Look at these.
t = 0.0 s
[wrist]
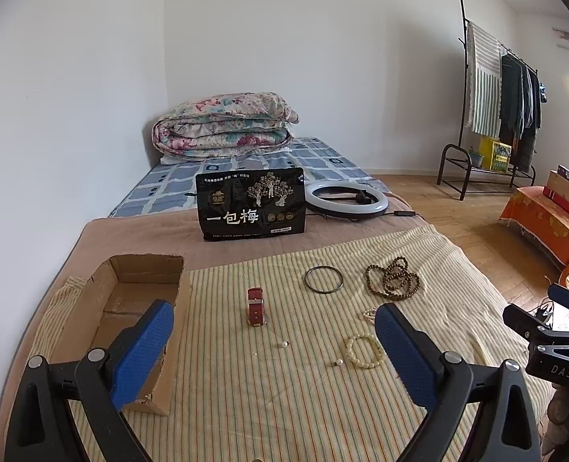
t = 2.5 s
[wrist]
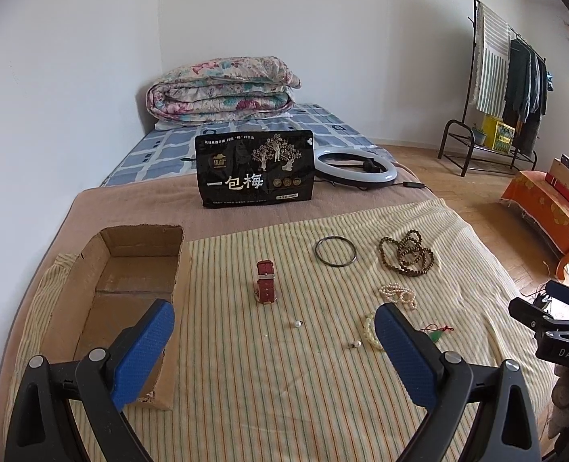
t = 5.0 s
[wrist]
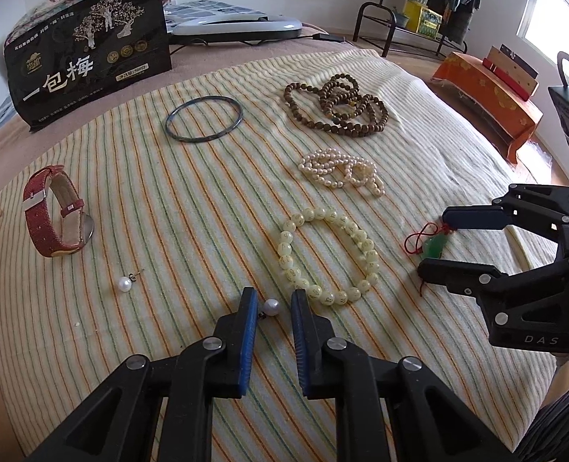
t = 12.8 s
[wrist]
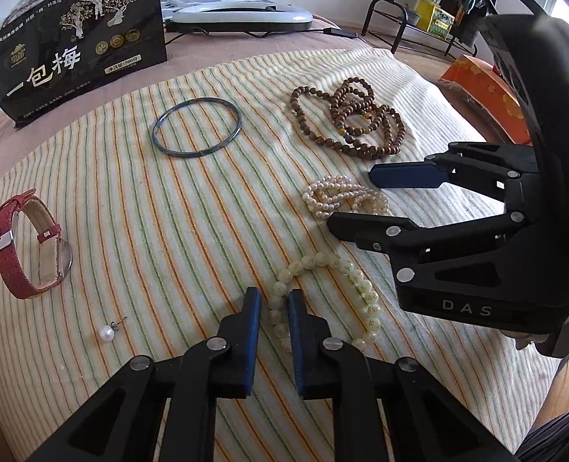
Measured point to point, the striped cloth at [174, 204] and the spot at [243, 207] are 4.2 cm apart.
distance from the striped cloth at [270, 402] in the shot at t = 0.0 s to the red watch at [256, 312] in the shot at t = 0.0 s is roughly 12.5 cm
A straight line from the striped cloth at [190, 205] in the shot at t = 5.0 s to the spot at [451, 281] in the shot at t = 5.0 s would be 16.5 cm long.
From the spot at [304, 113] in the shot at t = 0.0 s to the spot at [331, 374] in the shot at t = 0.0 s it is 166.9 cm.
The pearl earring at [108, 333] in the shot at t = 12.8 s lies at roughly 9.2 cm from the camera.
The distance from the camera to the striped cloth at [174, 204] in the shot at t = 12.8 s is 13.5 cm.
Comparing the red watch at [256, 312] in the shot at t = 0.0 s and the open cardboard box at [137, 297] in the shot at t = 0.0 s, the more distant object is the open cardboard box.
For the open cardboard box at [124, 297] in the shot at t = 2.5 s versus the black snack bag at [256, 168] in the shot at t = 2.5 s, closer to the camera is the open cardboard box.
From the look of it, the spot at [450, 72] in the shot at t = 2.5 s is 145.0 cm from the camera.
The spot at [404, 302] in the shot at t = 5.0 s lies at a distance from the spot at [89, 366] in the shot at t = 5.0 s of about 18.3 cm.
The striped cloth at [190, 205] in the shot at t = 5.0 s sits 14.6 cm from the camera.
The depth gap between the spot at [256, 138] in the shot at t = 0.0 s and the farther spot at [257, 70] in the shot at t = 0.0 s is 19.8 cm.
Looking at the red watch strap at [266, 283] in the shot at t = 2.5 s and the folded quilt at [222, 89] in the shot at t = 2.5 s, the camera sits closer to the red watch strap.
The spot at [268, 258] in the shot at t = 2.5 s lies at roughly 39.2 cm from the camera.
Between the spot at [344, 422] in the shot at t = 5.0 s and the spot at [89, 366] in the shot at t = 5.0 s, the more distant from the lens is the spot at [89, 366] in the shot at t = 5.0 s.
